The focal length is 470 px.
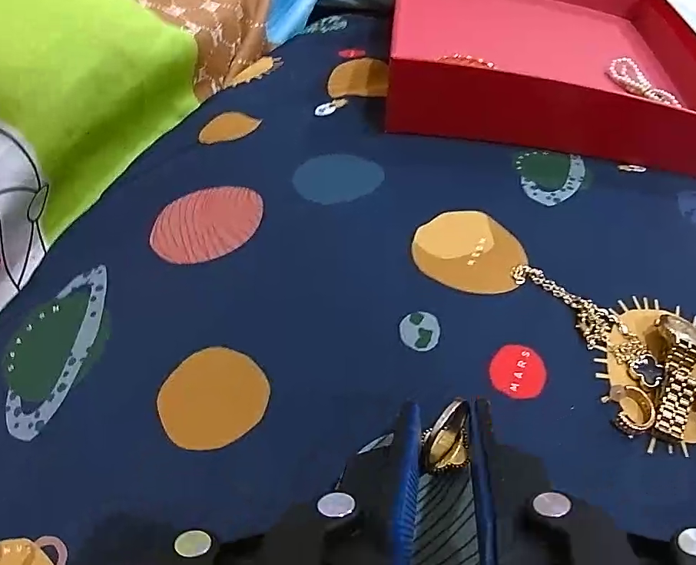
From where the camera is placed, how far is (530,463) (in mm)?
81

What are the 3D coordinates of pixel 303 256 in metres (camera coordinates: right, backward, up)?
(-0.017, -0.177, 0.010)

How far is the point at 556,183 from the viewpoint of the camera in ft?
0.700

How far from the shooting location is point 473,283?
6.67 inches

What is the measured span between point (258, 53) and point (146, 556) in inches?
12.68

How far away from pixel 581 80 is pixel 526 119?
109mm

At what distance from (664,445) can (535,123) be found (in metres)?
0.172

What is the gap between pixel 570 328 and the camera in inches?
6.13

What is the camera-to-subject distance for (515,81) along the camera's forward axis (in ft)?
0.670

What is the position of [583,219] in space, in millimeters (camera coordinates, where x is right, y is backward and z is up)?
(107, -197, 30)

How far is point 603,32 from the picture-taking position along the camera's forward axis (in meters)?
0.332

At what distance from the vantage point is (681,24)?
0.912 feet

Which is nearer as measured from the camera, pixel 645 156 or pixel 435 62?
pixel 435 62

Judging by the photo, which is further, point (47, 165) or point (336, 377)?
point (47, 165)

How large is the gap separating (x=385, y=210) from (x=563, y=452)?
0.390 ft

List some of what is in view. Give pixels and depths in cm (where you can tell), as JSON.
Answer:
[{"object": "small gold ring", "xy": [447, 442]}, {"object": "red box", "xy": [566, 135], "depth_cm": 22.7}, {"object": "colourful cartoon quilt", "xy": [21, 24]}, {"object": "pearl bracelet", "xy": [643, 81]}, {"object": "gold chain", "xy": [562, 296]}, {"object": "gold watch", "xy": [677, 358], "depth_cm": 13.6}]

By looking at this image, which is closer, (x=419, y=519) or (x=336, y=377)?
(x=419, y=519)

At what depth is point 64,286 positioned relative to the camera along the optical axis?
166 millimetres
